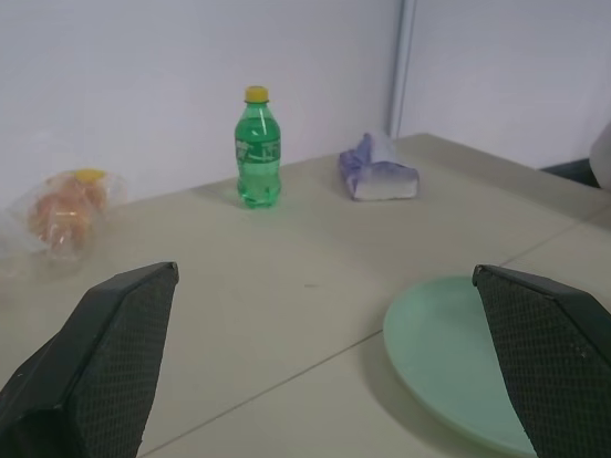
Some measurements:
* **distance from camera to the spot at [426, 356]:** 15 in.
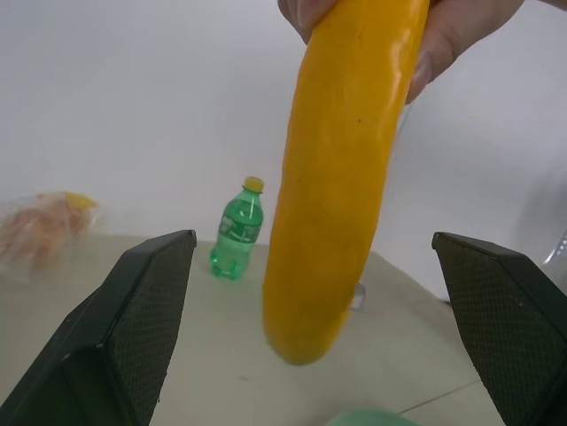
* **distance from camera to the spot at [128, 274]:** 3 in.
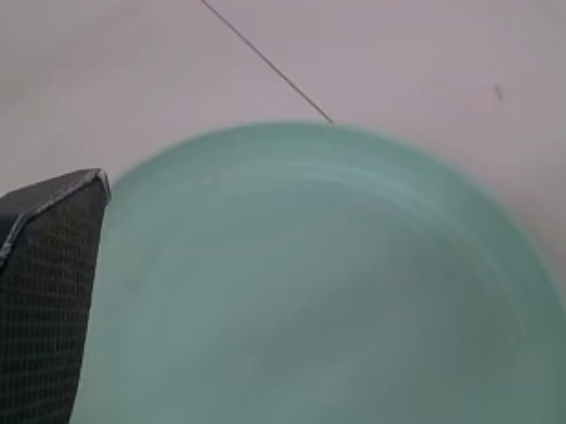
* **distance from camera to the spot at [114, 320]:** 11 in.
